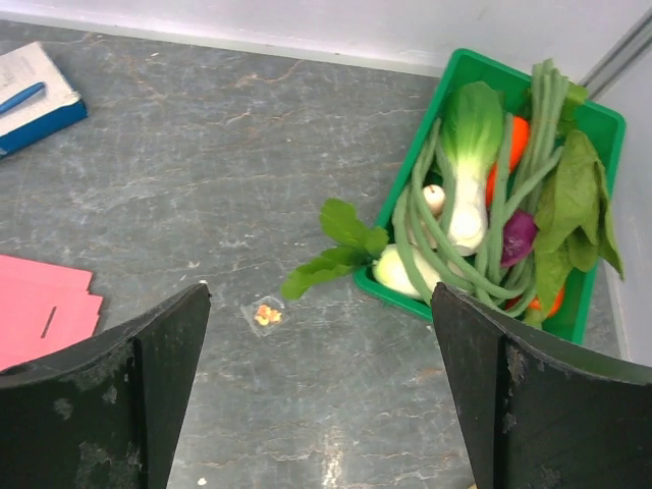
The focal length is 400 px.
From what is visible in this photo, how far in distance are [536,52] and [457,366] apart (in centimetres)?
62.2

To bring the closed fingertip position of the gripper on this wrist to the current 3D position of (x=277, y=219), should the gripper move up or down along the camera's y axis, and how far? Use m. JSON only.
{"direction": "up", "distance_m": 0.050}

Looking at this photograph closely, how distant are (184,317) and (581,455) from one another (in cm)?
10.6

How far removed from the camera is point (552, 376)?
0.073 m

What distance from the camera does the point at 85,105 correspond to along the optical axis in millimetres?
505

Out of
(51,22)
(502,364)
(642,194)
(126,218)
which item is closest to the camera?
(502,364)

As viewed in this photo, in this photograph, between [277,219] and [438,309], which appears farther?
[277,219]

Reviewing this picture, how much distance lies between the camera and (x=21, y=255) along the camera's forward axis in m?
0.449

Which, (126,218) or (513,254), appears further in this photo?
(126,218)

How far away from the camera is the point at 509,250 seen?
17.08 inches

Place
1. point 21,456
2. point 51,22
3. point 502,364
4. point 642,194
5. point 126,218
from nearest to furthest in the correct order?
point 21,456 → point 502,364 → point 126,218 → point 642,194 → point 51,22

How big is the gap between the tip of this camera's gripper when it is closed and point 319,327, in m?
0.311

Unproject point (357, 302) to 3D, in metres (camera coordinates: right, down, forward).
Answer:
(0.038, 0.066, 0.465)

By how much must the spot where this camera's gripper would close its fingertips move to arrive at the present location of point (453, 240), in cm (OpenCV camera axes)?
(13.6, -2.3, 26.1)

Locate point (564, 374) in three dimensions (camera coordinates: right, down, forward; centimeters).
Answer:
(4.3, 2.3, 7.0)

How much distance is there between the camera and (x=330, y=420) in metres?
0.419

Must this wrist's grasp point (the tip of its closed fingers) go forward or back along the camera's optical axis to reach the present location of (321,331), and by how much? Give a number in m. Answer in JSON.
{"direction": "forward", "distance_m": 0.300}

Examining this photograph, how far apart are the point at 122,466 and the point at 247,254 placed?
39.1cm

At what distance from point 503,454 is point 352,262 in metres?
0.306

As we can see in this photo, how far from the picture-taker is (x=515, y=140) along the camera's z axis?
51.6 centimetres

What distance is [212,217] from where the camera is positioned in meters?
0.485

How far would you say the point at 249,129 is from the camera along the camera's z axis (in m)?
0.532

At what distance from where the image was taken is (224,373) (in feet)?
1.396

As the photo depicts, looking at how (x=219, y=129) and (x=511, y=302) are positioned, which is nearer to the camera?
(x=511, y=302)

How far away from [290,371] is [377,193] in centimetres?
24.5

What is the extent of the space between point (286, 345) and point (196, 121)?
317mm

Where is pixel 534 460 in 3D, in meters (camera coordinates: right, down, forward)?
(0.043, 0.044, 0.080)
